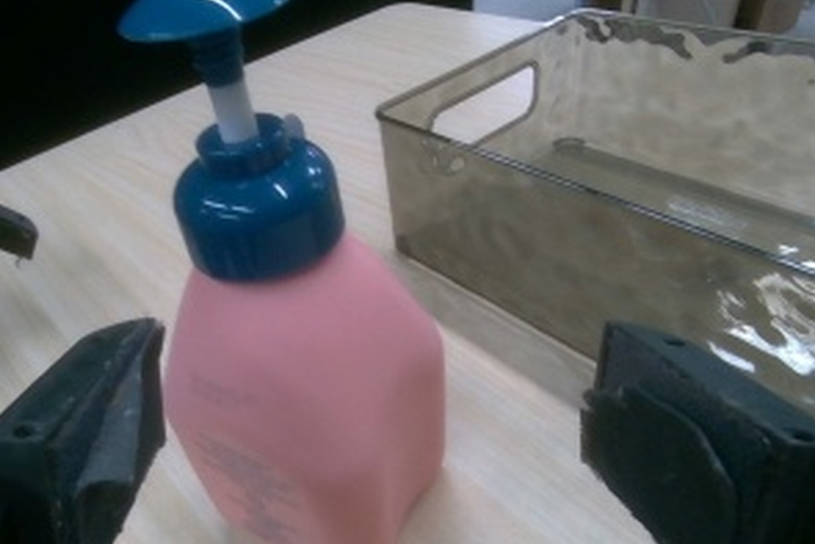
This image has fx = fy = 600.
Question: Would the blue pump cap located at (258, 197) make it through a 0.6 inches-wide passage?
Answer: No.

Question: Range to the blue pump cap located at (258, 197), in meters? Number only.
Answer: 0.126

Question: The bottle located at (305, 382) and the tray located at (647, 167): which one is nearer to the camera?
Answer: bottle

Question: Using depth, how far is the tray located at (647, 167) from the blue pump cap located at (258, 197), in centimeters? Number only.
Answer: 29.5

